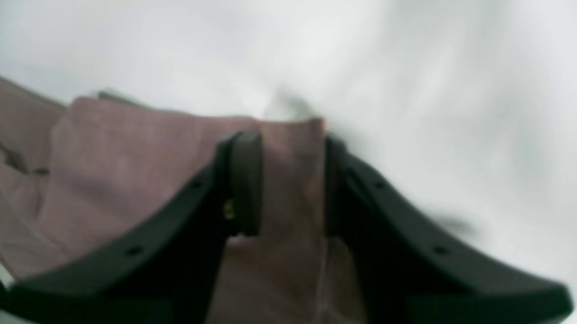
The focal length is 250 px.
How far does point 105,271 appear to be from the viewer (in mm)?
50

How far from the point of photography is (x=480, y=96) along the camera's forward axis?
0.423 feet

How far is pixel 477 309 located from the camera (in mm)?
41

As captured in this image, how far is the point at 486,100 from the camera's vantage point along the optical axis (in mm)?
128

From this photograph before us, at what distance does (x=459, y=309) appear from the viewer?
0.134ft

